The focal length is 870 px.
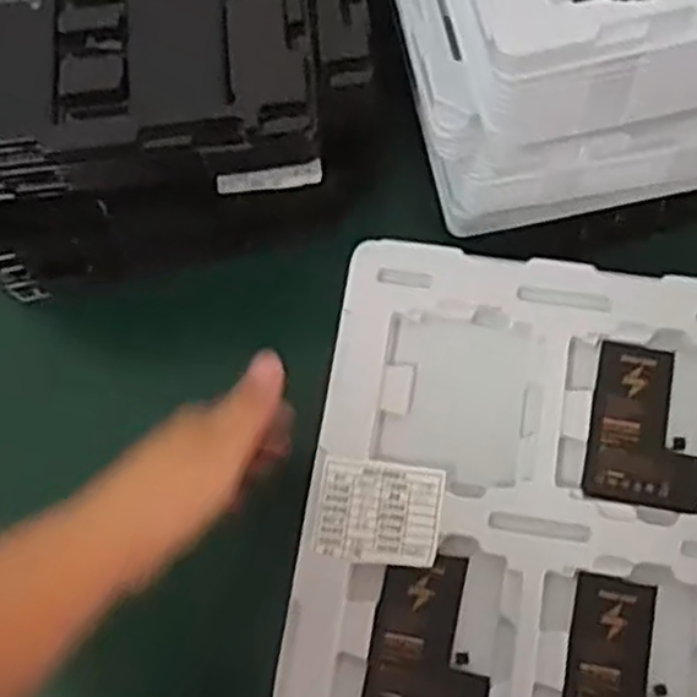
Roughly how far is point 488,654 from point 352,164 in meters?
0.312

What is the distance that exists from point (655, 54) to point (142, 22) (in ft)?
0.849

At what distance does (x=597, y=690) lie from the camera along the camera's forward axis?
389mm

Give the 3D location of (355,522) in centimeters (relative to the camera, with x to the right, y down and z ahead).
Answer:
(0.4, 8.5, 41.8)

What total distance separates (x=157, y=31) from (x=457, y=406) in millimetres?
247

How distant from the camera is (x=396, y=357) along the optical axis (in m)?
0.454

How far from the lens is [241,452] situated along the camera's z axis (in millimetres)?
404

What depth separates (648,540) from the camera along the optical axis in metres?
0.403

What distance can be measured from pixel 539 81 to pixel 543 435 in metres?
0.167

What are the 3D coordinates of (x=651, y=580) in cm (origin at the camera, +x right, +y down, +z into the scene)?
(14.5, 11.1, 40.2)

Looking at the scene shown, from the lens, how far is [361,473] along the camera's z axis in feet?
1.393

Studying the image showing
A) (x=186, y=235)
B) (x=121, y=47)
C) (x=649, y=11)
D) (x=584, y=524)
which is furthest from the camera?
(x=186, y=235)

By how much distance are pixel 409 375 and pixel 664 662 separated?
185 mm

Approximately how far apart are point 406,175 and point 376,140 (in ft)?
0.123

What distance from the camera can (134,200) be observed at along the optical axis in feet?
1.674

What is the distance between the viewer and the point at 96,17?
47.0 centimetres

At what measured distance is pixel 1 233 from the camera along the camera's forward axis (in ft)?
1.736

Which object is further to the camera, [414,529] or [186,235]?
[186,235]

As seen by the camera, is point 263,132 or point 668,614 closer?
point 668,614

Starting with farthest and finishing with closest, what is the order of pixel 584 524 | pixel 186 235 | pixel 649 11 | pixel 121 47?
pixel 186 235
pixel 121 47
pixel 584 524
pixel 649 11

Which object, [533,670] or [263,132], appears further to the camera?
[263,132]

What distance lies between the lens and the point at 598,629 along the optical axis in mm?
399

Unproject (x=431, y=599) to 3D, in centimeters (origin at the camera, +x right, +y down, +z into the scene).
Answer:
(4.1, 12.2, 41.2)
